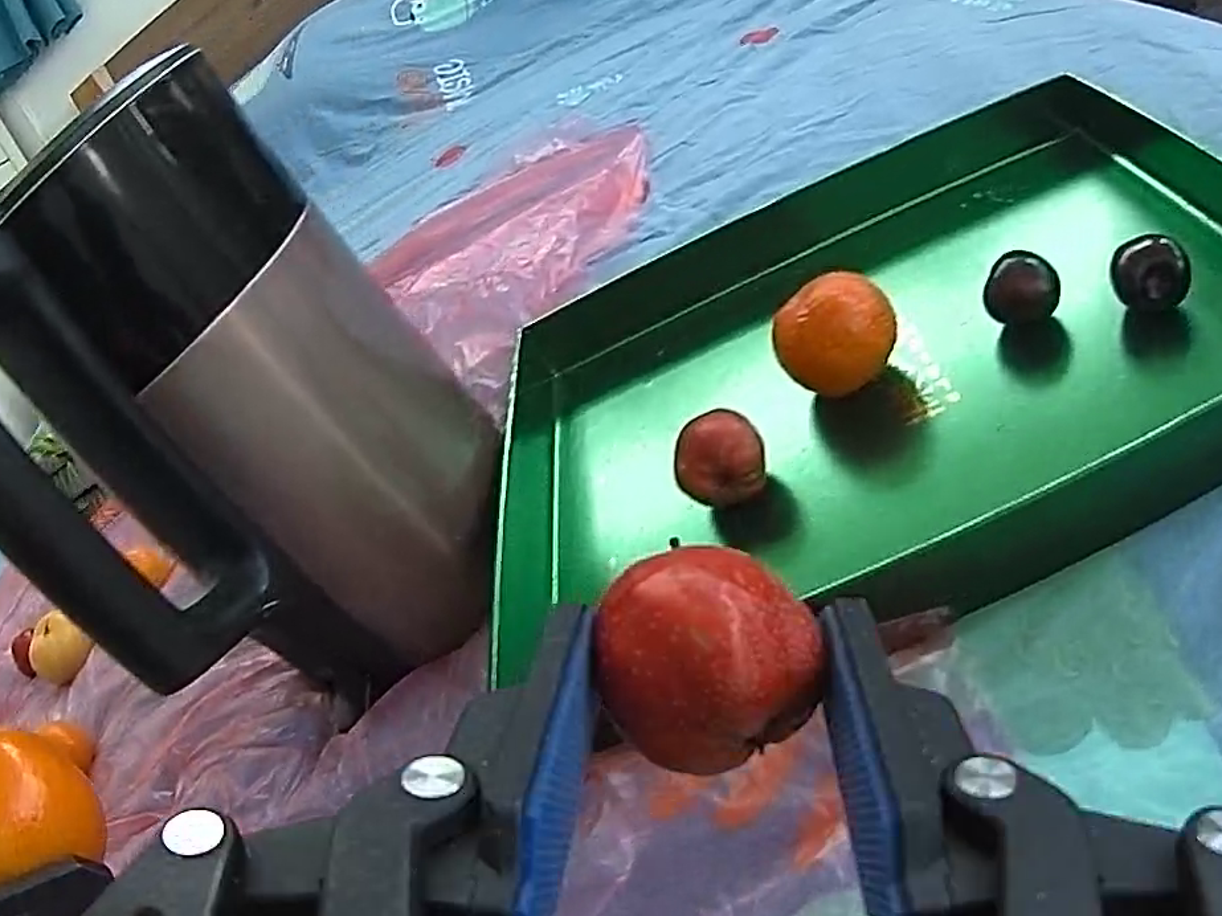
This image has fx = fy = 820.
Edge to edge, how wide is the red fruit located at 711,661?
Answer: 3.2 cm.
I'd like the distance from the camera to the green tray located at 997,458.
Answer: 24.8 cm.
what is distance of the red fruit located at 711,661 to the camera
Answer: 10.5 cm.
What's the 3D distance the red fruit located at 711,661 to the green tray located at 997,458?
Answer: 17.0 cm.
